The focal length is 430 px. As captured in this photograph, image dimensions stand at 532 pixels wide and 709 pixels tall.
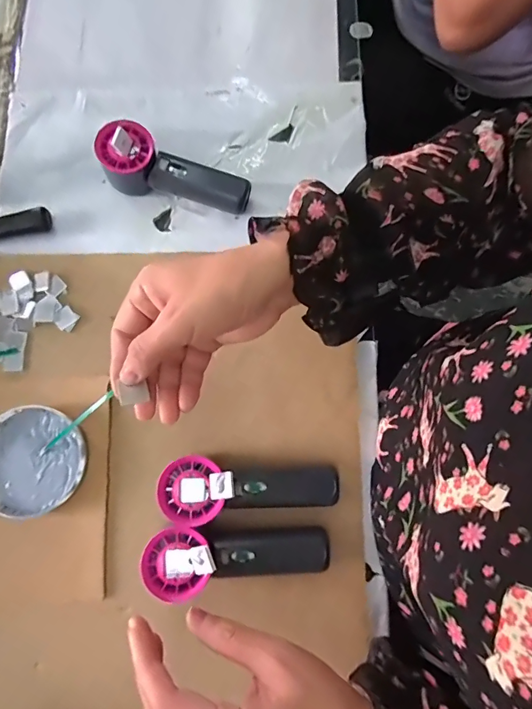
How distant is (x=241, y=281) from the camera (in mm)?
264

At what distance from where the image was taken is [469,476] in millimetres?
226

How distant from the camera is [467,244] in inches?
12.39

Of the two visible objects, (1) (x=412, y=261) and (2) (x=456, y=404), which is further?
(1) (x=412, y=261)

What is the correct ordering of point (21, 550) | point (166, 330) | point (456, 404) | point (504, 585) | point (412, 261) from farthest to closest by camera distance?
point (21, 550) → point (412, 261) → point (166, 330) → point (456, 404) → point (504, 585)

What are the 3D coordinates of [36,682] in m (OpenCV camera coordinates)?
(-0.198, 0.283, 0.369)

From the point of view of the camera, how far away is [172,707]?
24.6 cm

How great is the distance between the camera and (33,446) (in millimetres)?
409

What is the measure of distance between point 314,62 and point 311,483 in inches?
19.01

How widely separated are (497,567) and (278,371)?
0.238m

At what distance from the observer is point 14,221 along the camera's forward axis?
0.456 m

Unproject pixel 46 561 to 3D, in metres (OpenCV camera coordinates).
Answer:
(-0.199, 0.188, 0.388)

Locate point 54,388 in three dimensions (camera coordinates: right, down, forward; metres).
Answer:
(-0.208, 0.033, 0.422)

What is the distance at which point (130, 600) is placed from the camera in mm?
395

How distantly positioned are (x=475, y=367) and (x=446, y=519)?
0.084 meters

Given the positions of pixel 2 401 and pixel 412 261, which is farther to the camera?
pixel 2 401

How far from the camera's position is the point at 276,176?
0.478m

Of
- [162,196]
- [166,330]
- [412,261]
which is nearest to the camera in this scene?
[166,330]

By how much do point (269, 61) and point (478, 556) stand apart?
1.825 feet

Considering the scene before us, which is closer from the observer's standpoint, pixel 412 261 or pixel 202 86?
pixel 412 261

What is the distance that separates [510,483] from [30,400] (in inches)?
16.12

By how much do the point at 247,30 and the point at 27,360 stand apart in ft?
1.531

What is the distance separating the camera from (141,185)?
46.8 centimetres
